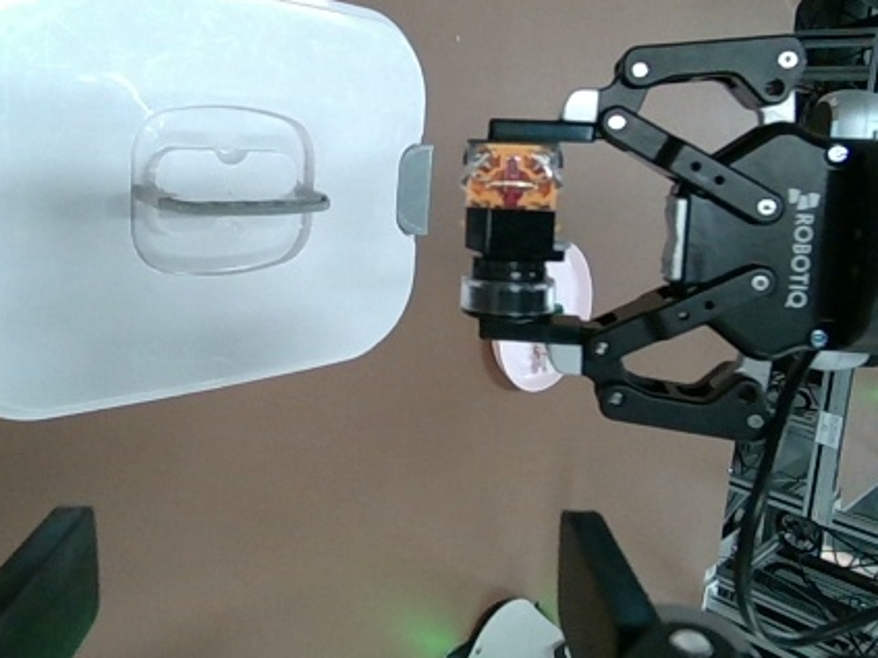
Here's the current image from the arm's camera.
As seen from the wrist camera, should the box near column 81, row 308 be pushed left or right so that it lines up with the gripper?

right

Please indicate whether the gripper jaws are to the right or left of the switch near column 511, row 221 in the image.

left

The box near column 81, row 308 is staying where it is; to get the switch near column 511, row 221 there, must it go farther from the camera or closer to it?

farther

